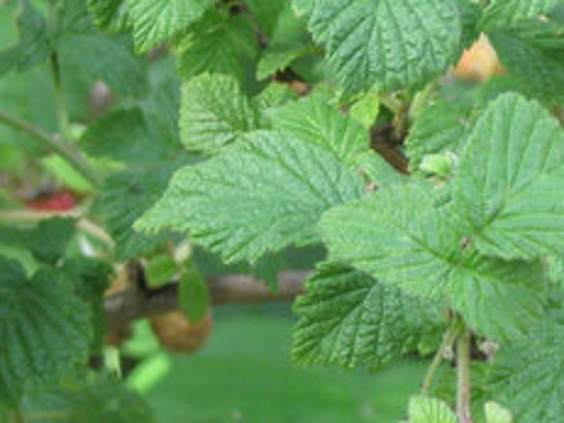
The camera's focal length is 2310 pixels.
Guess how far the serrated green leaf @ (x=255, y=196) is from the lens.
=> That's 40.3 cm.
